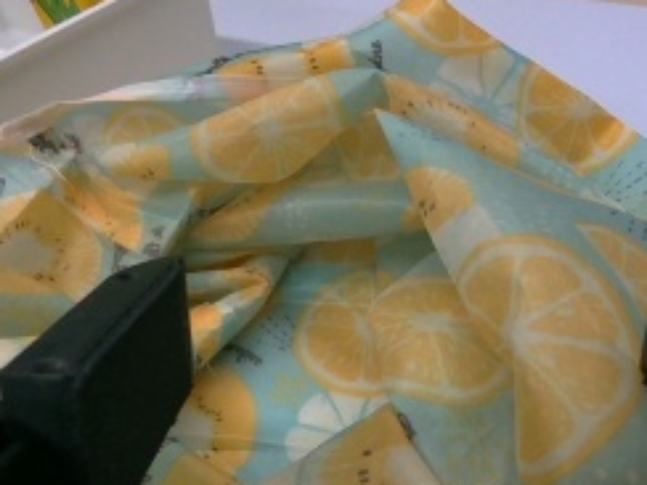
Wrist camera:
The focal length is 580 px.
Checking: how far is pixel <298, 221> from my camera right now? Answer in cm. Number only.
19.7

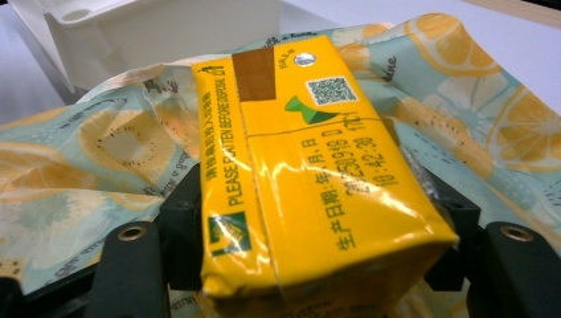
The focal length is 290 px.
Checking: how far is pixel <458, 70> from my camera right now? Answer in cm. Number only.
11.4

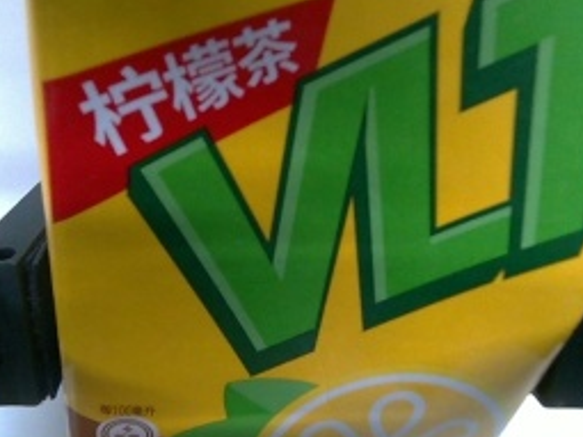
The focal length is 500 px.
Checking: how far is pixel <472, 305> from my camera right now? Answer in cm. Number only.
6.6

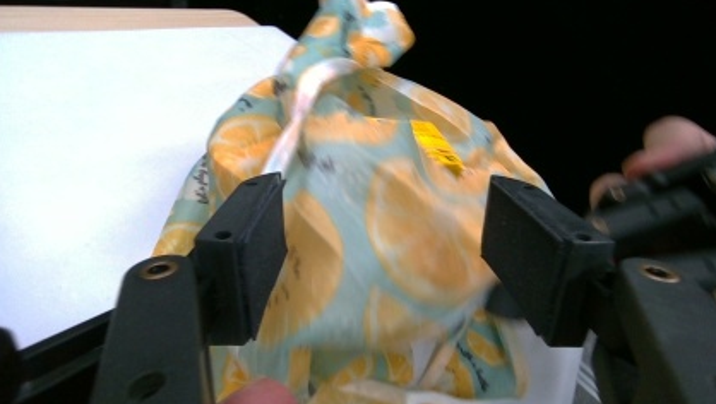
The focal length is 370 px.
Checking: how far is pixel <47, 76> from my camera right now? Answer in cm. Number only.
28.2

